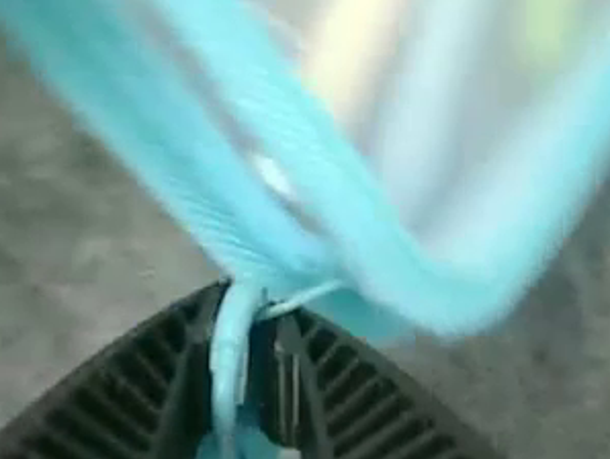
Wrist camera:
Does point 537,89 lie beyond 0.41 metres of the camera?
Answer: no
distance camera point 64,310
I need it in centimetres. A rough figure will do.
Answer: In camera coordinates, point 64,310 has a depth of 22 centimetres.
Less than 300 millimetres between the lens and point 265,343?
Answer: yes
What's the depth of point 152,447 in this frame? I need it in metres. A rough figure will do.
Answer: The distance between the lens and point 152,447 is 0.10 metres.
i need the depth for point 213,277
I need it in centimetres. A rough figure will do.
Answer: From the viewpoint of this photo, point 213,277 is 22 centimetres away.
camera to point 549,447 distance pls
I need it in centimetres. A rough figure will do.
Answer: Point 549,447 lies at roughly 23 centimetres from the camera.
